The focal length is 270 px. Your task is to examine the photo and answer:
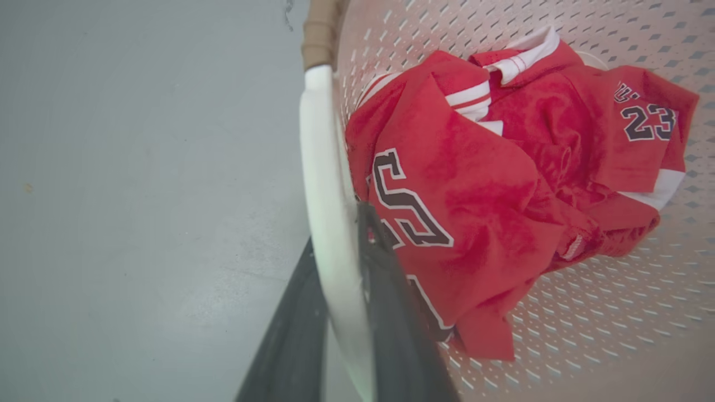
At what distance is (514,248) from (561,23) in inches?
8.21

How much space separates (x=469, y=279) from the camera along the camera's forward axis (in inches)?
6.45

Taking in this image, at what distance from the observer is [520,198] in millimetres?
190

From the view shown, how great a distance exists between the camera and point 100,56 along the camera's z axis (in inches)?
10.65

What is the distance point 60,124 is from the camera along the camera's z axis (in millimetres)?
274

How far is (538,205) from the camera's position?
0.21m

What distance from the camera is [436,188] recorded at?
0.18 m

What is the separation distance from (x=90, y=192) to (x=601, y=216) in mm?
493

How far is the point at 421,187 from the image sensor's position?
18.4 cm

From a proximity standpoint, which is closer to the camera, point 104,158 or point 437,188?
point 437,188

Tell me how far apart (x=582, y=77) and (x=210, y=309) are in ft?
1.32

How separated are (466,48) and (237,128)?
22.5 centimetres

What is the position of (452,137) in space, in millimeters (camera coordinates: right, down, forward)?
(68, -39, 193)

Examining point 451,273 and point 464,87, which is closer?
point 451,273

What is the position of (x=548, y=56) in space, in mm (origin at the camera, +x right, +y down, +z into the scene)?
(178, -126, 246)

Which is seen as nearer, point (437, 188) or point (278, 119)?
point (437, 188)

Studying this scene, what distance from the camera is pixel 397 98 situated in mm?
216

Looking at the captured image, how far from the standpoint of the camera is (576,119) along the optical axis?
0.24m

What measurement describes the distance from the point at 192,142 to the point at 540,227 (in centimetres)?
30.7

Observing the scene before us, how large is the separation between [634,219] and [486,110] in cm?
16.9

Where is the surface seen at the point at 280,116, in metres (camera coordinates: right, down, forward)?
(-0.073, -0.073, 0.265)
